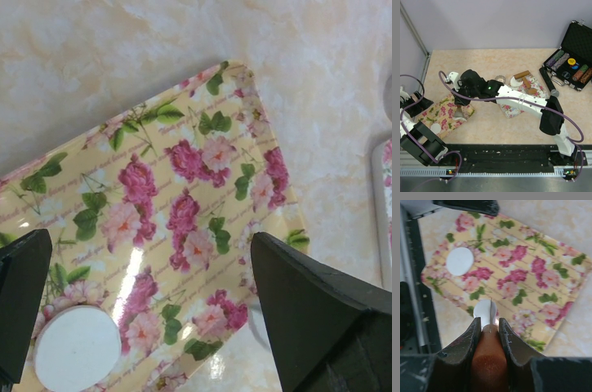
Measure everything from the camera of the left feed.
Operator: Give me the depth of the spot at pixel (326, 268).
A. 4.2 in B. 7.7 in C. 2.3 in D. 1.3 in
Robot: A
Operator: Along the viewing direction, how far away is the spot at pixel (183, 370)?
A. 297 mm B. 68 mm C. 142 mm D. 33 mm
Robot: A
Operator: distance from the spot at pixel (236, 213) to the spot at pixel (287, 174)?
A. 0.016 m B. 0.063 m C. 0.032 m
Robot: B
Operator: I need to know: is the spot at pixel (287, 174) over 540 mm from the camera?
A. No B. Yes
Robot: A
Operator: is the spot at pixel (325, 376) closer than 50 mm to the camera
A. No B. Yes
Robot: A
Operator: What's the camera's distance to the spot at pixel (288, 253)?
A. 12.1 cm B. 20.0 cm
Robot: A
